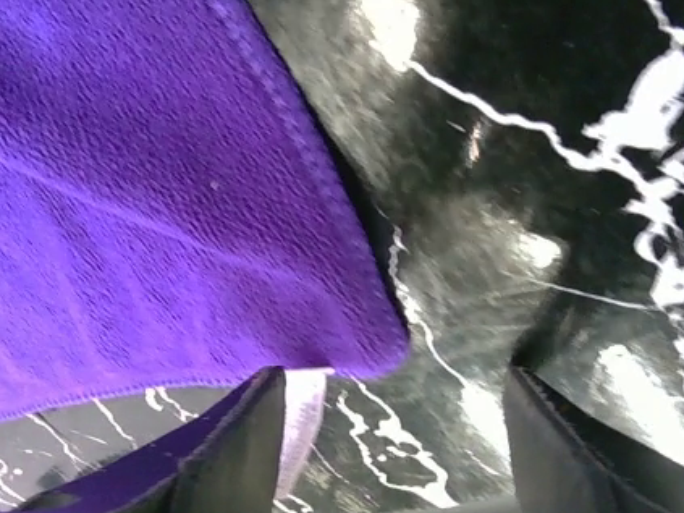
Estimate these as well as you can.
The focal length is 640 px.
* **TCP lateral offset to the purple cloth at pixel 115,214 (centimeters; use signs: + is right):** -6.3
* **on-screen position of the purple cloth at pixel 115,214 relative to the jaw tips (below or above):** above
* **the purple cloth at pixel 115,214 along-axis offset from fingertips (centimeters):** 2.6
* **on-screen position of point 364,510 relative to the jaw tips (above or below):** below
